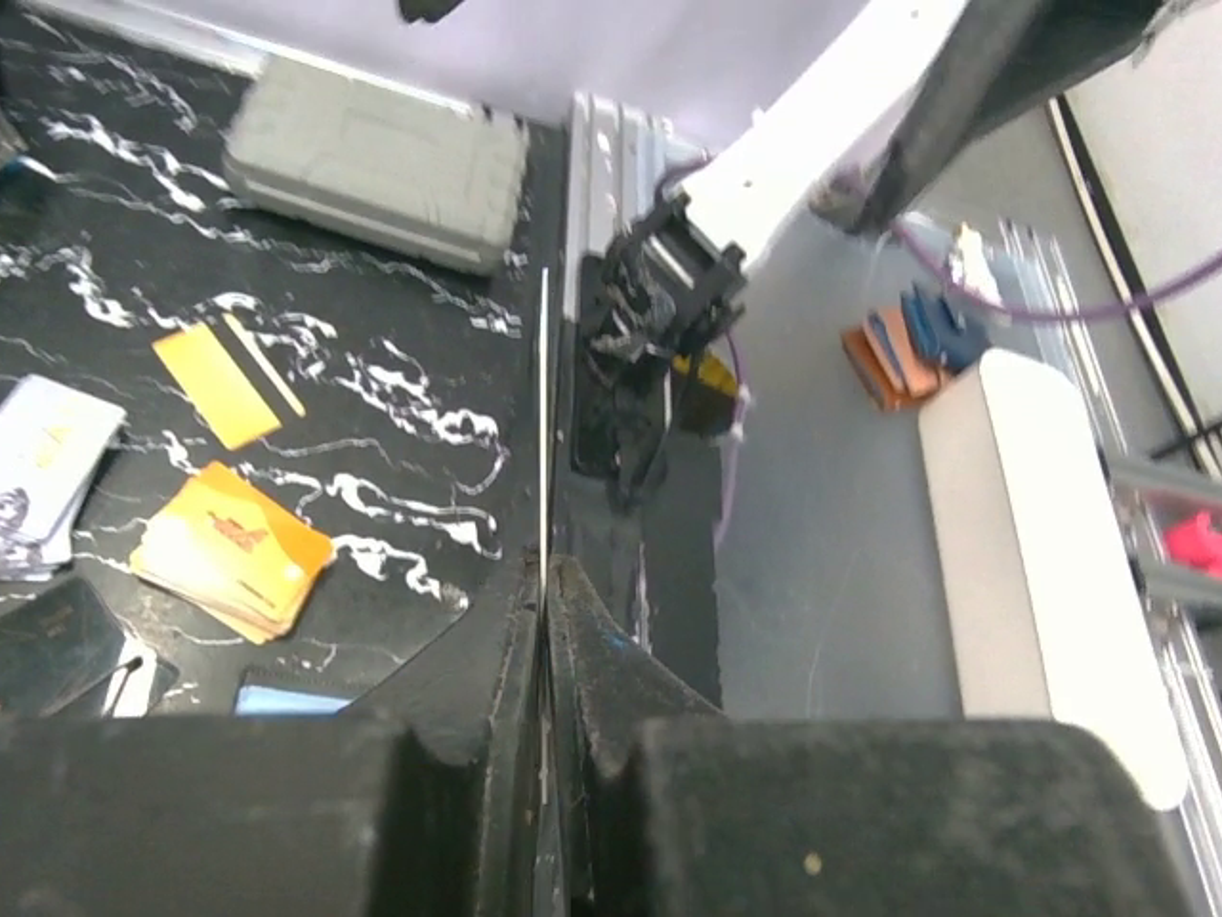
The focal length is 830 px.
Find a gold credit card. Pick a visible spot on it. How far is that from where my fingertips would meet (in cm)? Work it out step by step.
Where the fingertips would meet: at (538, 565), depth ≈ 14.9 cm
Gold credit card: at (214, 362), depth ≈ 51.6 cm
Forward = object depth - fingertip depth = 51.6 - 14.9 = 36.7 cm
Right of the fingertips ≈ -20.9 cm
Down from the fingertips ≈ -8.3 cm
Total distance = √(forward² + right² + down²) = √(36.7² + (-20.9)² + (-8.3)²) = 43.0 cm
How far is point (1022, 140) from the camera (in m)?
2.838
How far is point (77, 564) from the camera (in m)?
0.434
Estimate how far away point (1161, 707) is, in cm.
53.8
